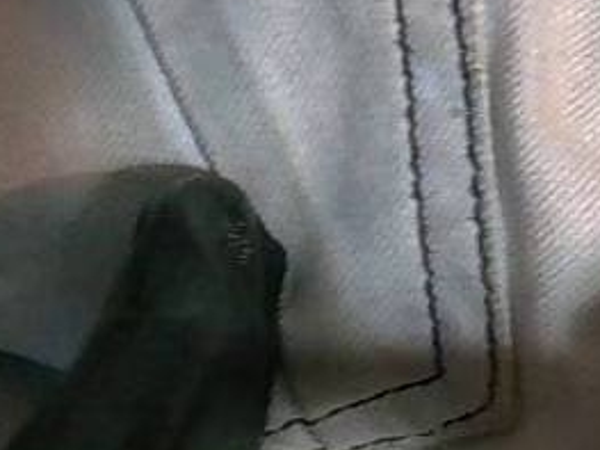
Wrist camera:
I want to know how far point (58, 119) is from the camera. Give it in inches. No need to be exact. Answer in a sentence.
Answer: Looking through the camera, point (58, 119) is about 4 inches away.
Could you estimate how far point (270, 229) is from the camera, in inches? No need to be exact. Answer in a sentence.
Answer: The camera is separated from point (270, 229) by 4 inches.
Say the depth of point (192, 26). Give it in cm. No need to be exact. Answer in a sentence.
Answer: The estimated depth of point (192, 26) from the camera is 9 centimeters.
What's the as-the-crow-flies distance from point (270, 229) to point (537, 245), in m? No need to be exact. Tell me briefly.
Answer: Straight-line distance, point (270, 229) to point (537, 245): 0.03 meters.
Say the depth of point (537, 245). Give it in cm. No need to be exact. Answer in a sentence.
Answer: Seen from the camera, point (537, 245) lies at a depth of 9 centimeters.
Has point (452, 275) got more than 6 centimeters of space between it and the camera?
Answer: yes
